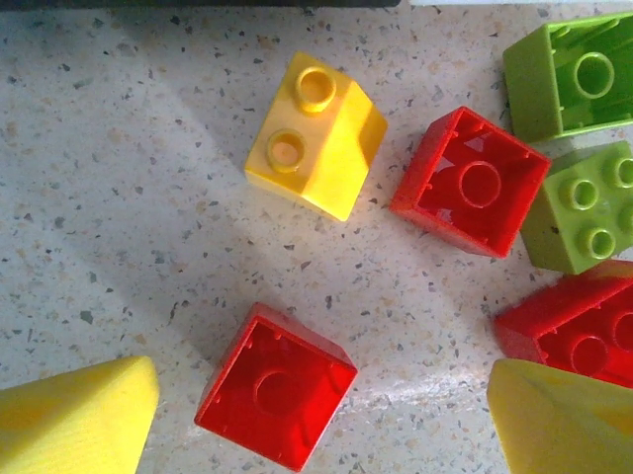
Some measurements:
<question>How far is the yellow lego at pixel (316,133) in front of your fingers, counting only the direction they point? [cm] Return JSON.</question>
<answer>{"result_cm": 2.5}</answer>
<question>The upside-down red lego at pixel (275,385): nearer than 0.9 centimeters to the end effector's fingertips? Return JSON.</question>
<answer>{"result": false}</answer>
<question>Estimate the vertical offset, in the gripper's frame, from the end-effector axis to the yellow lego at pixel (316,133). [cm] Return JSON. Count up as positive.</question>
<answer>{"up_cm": 5.3}</answer>
